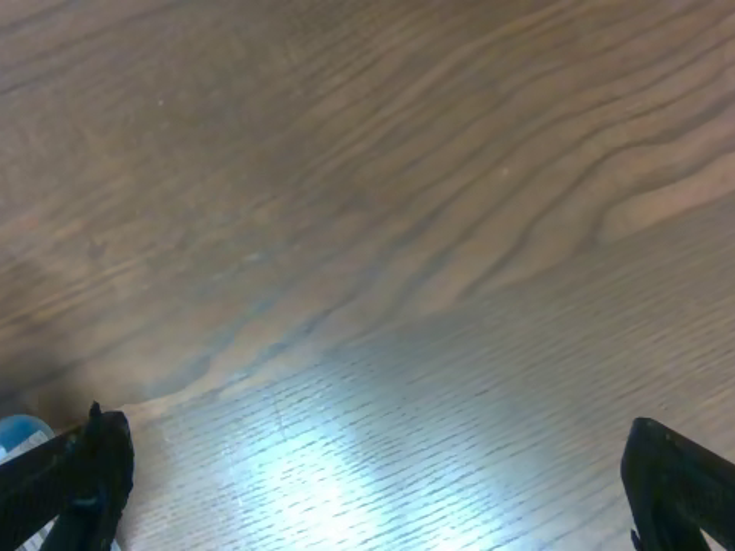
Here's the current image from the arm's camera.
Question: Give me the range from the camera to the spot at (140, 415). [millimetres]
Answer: About 278 mm.

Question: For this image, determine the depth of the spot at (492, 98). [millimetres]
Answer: About 251 mm.

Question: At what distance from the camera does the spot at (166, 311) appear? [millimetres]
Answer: About 269 mm.

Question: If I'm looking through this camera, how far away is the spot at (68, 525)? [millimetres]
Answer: About 83 mm.

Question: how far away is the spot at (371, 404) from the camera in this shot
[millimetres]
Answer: About 275 mm.

